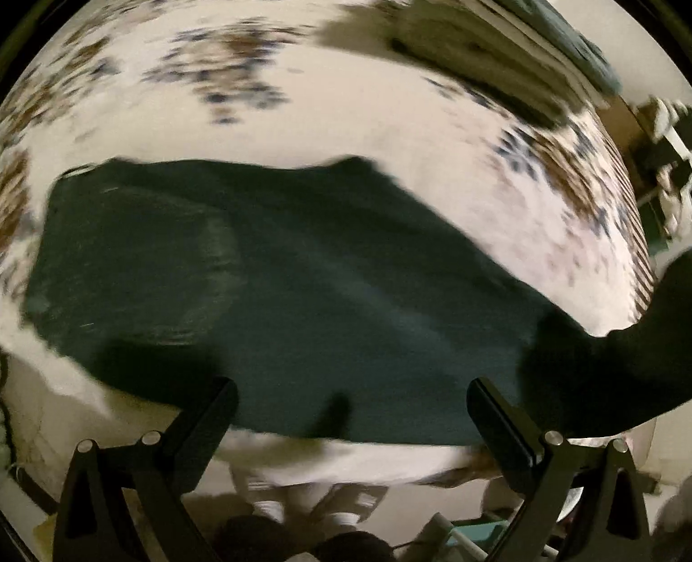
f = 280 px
1. Looking at this photo, what's the depth of the spot at column 528, row 157 in cm? Return JSON.
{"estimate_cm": 22.6}
2. Estimate how far from the lens the spot at column 239, row 114 is. Give it in cm. Return JSON.
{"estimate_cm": 18.1}
3. distance from camera to the spot at column 252, row 72 in cm? Return JSON.
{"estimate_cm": 19.3}
4. Where along the depth axis is the spot at column 392, row 108, counting from the camera in cm? Return JSON.
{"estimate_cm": 20.2}
5. At what distance from the camera does the spot at column 288, row 142 appear in cm? Return JSON.
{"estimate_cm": 18.1}
